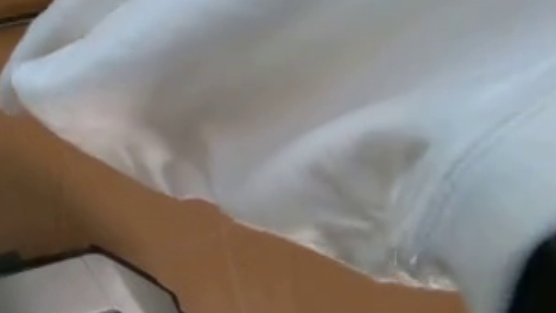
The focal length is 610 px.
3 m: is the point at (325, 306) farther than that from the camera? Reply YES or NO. NO.
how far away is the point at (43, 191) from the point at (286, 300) 0.58 m.
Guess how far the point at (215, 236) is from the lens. 1.26 m.
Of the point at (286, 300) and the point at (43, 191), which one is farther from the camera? The point at (286, 300).
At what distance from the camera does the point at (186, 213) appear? 1.23 m.
